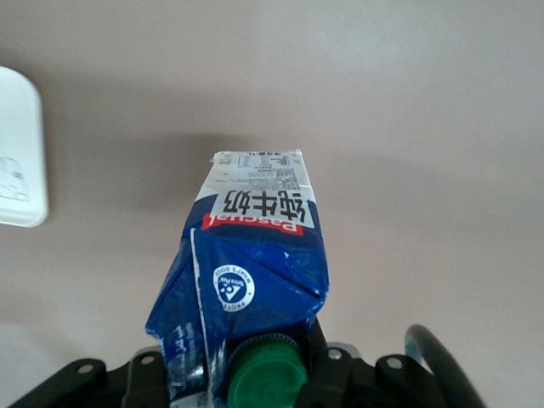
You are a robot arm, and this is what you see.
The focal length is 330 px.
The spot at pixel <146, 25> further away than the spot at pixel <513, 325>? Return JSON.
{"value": false}

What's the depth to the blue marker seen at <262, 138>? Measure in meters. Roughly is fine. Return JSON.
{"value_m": null}

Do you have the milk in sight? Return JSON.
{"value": true}

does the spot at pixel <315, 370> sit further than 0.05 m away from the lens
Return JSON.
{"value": true}

